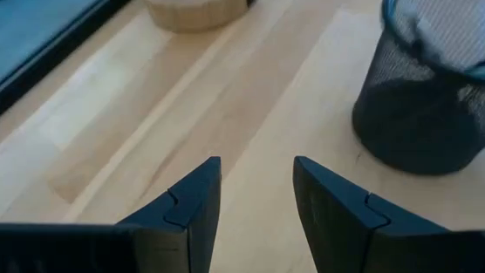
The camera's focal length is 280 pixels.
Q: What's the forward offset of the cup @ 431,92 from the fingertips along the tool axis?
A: 4.0 centimetres in the pointing direction.
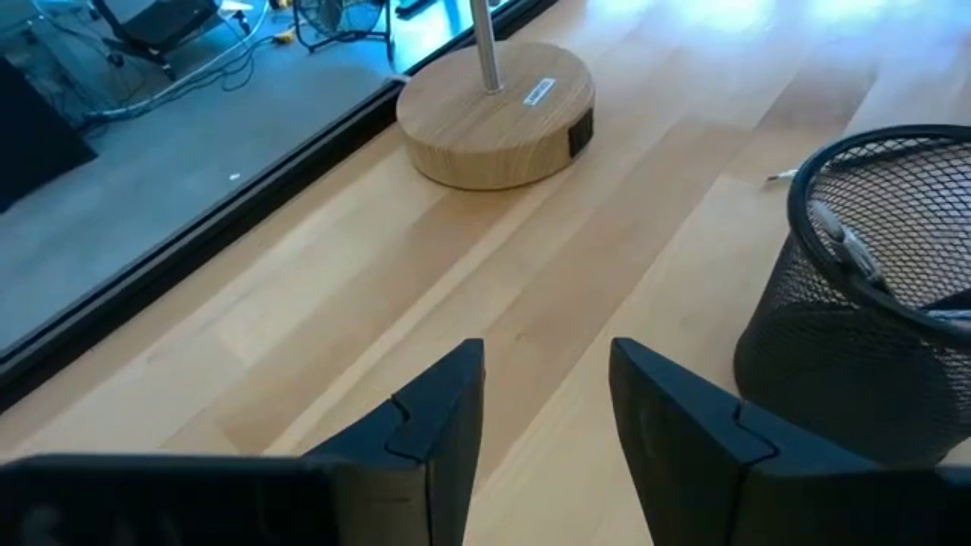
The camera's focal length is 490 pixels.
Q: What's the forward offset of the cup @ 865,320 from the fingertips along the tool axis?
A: 3.2 centimetres in the pointing direction.
